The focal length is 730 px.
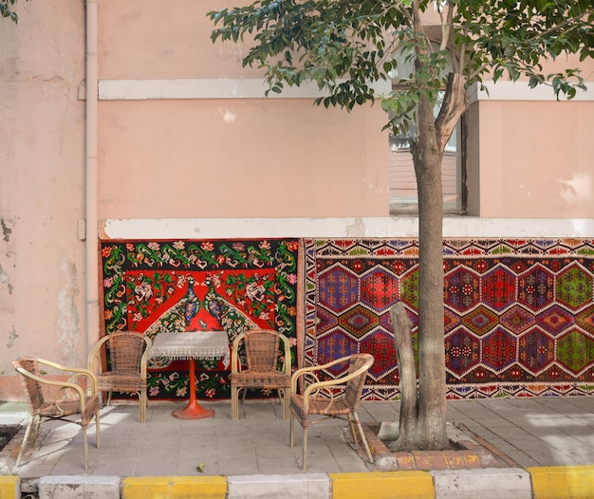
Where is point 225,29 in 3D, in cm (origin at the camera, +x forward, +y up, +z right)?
(688, 207, -67)

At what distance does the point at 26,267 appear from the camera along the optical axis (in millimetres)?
7848

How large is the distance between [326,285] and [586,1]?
12.3ft

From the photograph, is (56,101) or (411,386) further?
(56,101)

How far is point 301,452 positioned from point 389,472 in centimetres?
82

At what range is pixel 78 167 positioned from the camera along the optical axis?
26.0ft

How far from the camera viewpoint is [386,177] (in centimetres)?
812

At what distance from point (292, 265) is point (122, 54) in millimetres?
2956

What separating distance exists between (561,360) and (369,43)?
417cm

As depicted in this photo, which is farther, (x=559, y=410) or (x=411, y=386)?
(x=559, y=410)

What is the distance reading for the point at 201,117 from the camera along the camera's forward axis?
8.02 m

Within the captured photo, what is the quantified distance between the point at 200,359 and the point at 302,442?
1811mm

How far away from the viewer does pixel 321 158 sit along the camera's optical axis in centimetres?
808

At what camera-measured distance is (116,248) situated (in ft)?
26.0

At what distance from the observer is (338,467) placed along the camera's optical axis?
5.88m

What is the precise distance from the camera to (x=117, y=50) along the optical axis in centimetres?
797

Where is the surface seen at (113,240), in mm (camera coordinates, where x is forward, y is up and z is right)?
(7914, 98, -1990)

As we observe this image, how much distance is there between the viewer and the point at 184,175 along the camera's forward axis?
26.2 ft

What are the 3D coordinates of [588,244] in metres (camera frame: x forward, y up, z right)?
(8.29, 0.06, 3.31)

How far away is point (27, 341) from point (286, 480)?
12.2 ft
